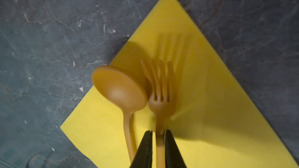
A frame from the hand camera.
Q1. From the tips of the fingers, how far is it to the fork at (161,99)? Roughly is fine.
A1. 3 cm.

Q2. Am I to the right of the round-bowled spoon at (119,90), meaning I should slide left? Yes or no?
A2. Yes.

